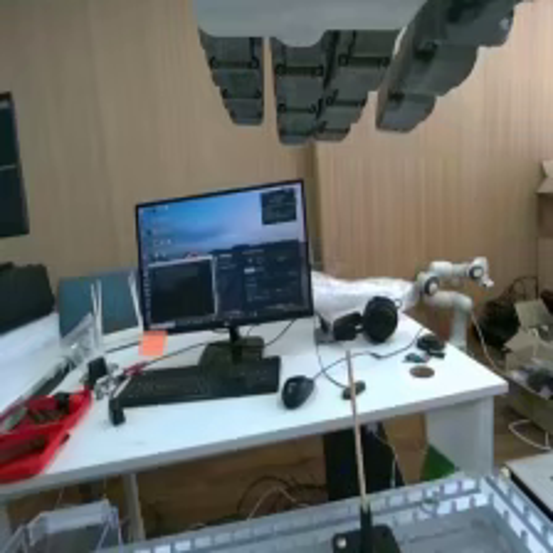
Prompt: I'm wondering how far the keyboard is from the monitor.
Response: 27.6 cm

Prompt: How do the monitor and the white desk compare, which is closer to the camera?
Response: the white desk

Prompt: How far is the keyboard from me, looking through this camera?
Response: 89.6 cm

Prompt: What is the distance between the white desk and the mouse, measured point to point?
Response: 25.1 cm

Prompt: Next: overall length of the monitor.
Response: 52.6 cm

